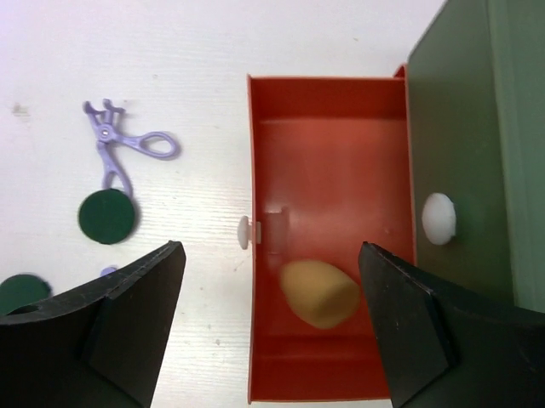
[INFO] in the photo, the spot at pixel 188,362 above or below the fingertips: Below.
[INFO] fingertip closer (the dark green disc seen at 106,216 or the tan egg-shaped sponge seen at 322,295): The tan egg-shaped sponge.
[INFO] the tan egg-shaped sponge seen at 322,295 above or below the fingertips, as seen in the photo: Below.
